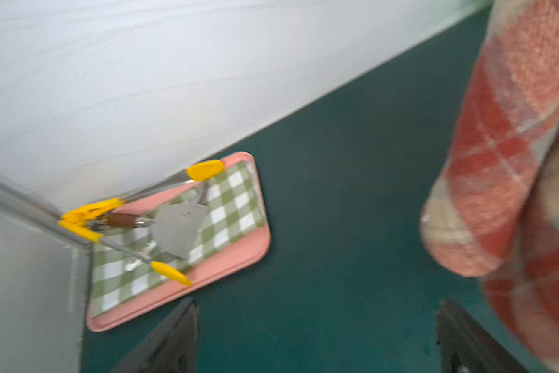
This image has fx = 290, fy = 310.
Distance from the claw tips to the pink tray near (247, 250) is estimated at 38.2 centimeters.
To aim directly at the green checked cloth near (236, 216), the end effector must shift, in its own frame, down.
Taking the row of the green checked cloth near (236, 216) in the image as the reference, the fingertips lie below it.
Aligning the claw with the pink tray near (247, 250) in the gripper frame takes 11.3 centimeters left and 23.6 centimeters down.
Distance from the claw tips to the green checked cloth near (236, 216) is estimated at 41.3 centimeters.
